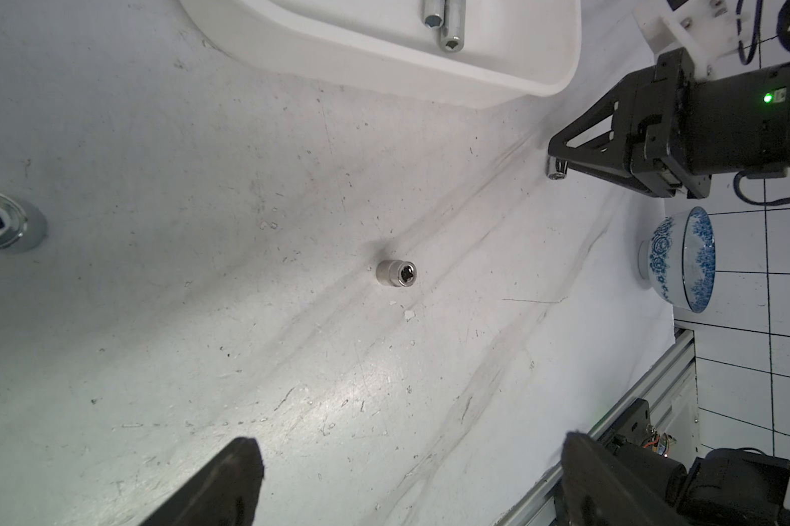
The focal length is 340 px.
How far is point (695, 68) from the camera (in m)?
0.209
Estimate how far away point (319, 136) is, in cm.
19.3
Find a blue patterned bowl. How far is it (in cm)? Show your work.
Pixel: (679, 263)
Edge pixels: (677, 214), (677, 306)
Size in the image = 306 - 214 = 92 px
Actual size ~ 10.2 cm
Depth = focal length * actual size / size in the image = 340 * 10.2 / 92 = 37.7 cm
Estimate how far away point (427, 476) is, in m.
0.245
